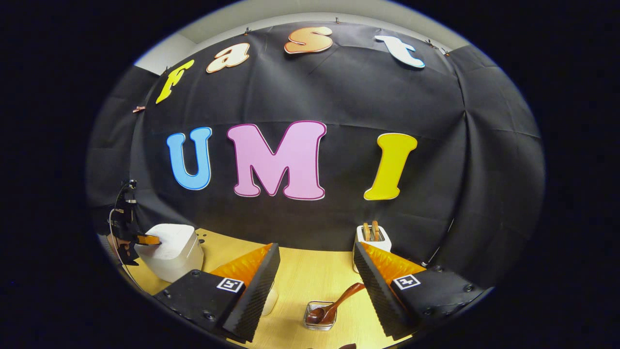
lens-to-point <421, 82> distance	39.5 cm.
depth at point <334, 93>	45.1 cm.
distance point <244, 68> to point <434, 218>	104.8 cm.
